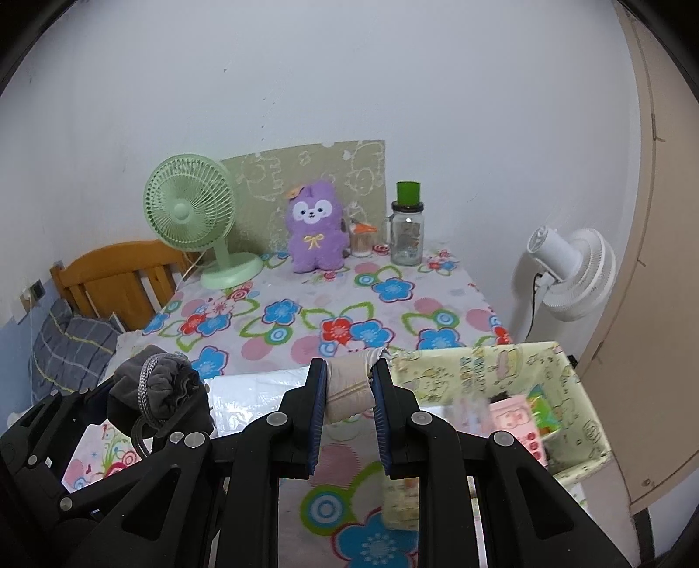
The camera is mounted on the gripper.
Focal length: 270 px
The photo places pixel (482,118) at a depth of 519 mm.
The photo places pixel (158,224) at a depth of 450 mm.
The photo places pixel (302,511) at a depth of 203 mm.
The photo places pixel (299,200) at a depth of 601 mm.
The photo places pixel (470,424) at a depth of 202 mm.
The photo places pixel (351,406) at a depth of 107 mm.
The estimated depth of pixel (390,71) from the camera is 469 mm.
